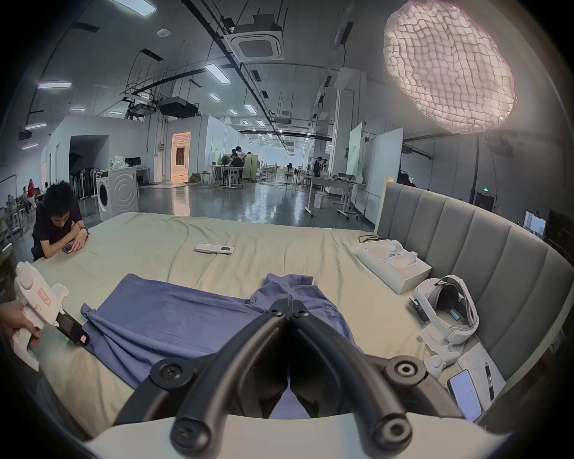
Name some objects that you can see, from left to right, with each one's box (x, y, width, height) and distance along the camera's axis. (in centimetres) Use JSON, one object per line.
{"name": "white desk", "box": [136, 167, 15, 18], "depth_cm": 530.0}
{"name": "white remote control", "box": [195, 244, 39, 10], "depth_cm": 64.1}
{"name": "white desk", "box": [211, 165, 32, 24], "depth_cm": 551.1}
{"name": "white desk", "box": [261, 166, 15, 14], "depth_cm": 651.3}
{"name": "white desk", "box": [305, 177, 53, 43], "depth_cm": 325.7}
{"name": "white box", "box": [314, 192, 13, 17], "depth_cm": 391.7}
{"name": "white box", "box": [356, 240, 76, 54], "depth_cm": 62.0}
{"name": "white VR controller", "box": [385, 240, 33, 28], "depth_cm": 55.7}

